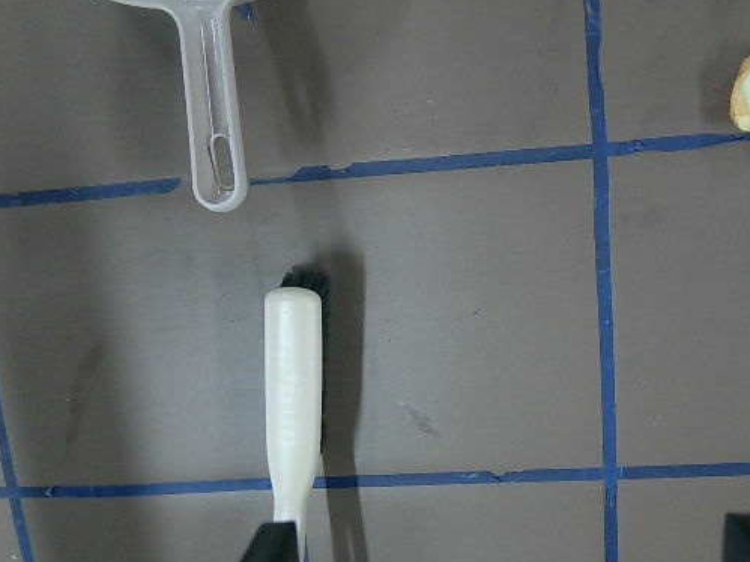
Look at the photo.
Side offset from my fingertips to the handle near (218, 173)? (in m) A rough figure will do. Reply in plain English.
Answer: The lateral move that lines the hand up with the handle near (218, 173) is 0.16 meters left.
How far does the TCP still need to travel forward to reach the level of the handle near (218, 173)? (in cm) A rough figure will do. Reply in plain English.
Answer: Looking down the gripper's axis, the fingertips are behind the handle near (218, 173) by 29 centimeters.
